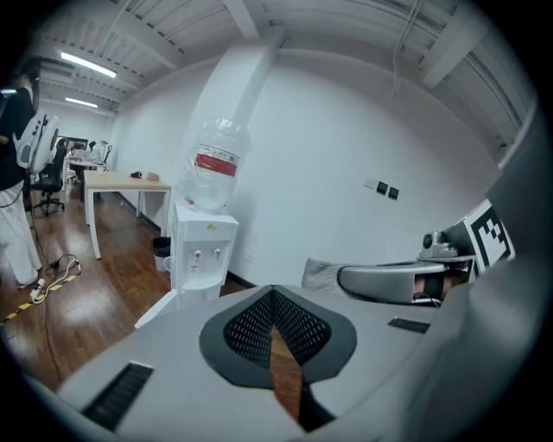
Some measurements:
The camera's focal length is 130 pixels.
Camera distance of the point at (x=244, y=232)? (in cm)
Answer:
About 122.0 cm.
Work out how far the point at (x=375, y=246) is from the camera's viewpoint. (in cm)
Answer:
About 94.2 cm.
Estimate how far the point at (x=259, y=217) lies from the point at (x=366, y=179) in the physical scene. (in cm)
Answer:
About 97.0 cm.
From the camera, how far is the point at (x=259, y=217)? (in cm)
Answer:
About 116.5 cm.
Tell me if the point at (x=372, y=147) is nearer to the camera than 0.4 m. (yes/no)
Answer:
No.
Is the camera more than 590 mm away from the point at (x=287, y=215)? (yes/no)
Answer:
Yes.
